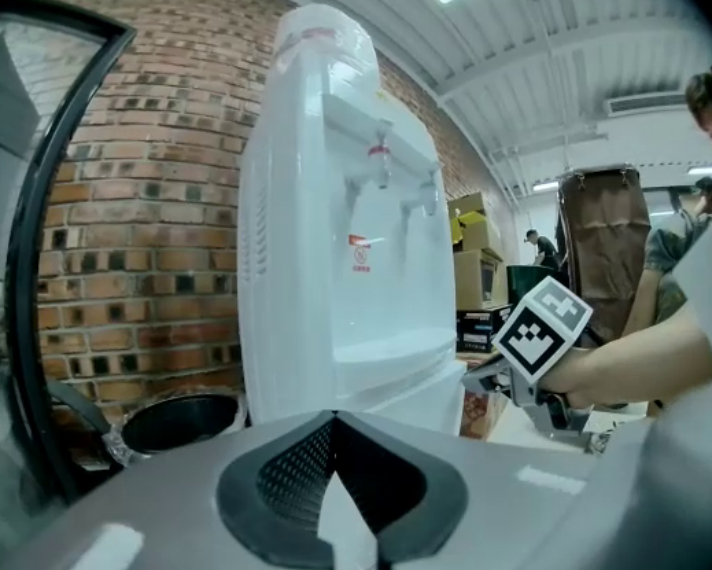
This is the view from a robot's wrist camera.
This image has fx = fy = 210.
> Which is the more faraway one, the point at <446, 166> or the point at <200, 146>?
The point at <446, 166>.
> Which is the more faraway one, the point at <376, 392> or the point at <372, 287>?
The point at <372, 287>.
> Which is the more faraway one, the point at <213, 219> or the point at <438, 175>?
The point at <213, 219>.
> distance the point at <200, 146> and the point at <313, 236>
58.4 centimeters.
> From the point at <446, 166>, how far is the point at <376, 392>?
187.6 centimeters.
